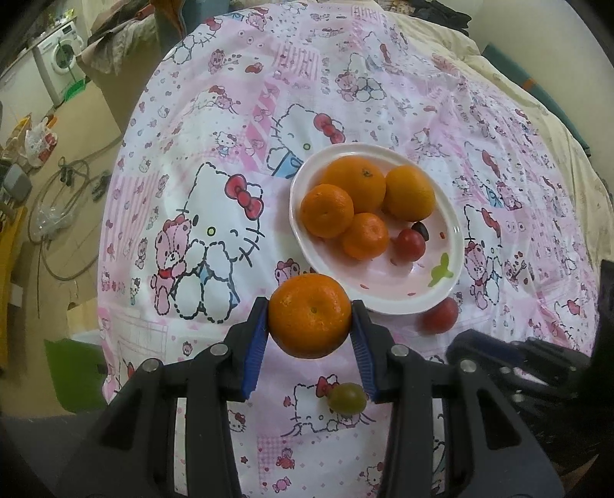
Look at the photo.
* **the mandarin width across:** 4 cm.
* **the pink cartoon-print cloth/the mandarin farther from lens:** The pink cartoon-print cloth.
* **farther of the white plate and the green grape:** The white plate.
* **estimated 3D distance, the green grape seen at [347, 398] to the red tomato seen at [439, 315]:** 11 cm.
